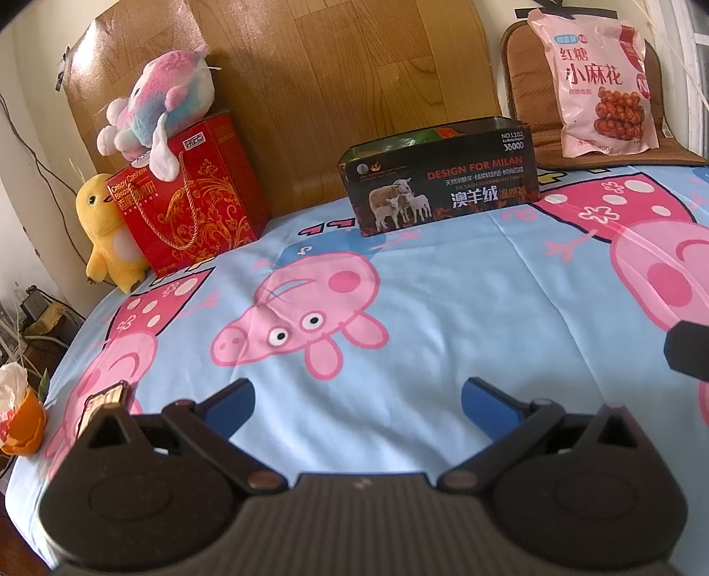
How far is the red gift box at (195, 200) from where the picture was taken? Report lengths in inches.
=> ~16.3 inches
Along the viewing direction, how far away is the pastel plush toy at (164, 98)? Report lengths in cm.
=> ~30.0 centimeters
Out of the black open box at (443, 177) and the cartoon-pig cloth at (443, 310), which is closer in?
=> the cartoon-pig cloth
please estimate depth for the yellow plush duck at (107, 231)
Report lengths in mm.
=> ~418 millimeters
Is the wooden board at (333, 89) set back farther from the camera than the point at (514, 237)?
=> yes
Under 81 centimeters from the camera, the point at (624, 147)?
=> yes
